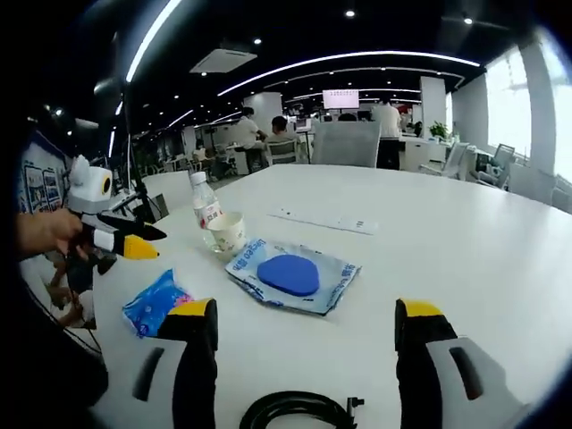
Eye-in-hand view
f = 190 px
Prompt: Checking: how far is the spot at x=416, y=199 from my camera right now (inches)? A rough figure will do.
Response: 21 in or so.

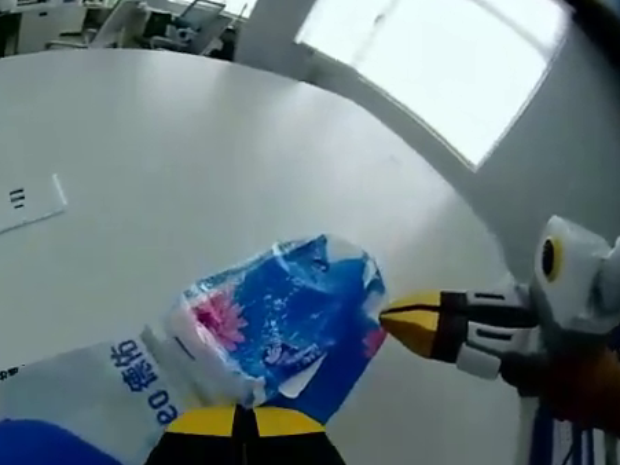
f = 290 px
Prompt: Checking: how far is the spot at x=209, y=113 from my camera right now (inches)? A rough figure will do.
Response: 15 in or so.

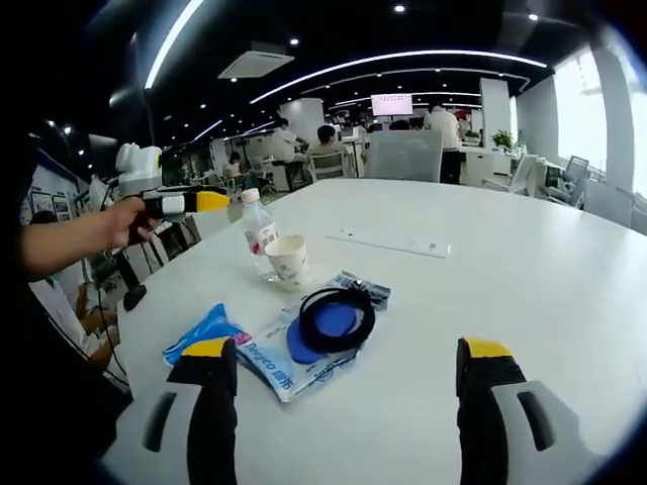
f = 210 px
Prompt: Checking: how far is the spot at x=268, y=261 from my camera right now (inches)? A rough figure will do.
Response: 15 in or so.

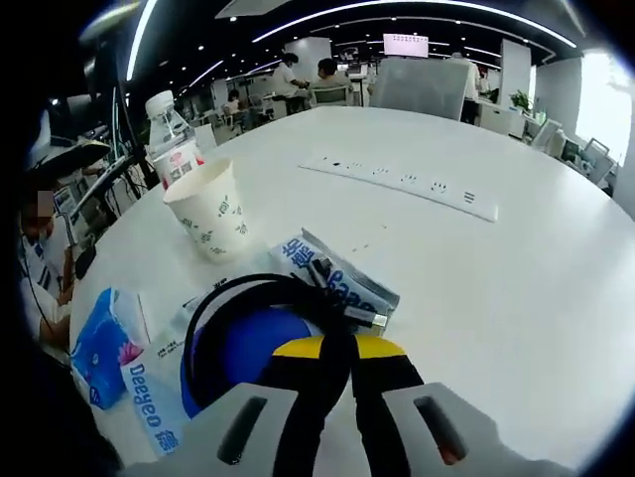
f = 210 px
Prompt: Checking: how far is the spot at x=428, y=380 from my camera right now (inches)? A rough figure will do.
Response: 4 in or so.

